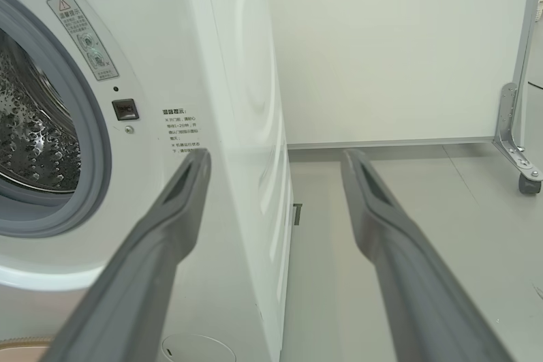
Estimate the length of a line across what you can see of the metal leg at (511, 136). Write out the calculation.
Real span ≈ 26.3 cm
Edges: (500, 100), (529, 193)
Apparent span = √((529 − 500)² + (193 − 100)²) = 97 px
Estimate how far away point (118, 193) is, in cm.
38.8
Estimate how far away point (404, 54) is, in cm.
88.2
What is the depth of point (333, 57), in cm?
91.4
